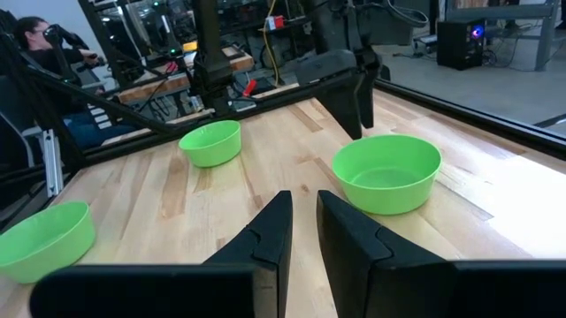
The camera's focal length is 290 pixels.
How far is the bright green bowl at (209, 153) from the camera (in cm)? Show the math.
Actual span ≈ 9.8 cm
Opposite edges: (186, 153), (239, 135)
Span in pixels = √((239 - 186)² + (153 - 135)²) = 56 px
Depth = focal length × actual span / span in pixels = 290 × 9.8 / 56 = 50.8 cm
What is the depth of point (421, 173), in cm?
34.7
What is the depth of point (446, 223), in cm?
28.6
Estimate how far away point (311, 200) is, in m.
0.371
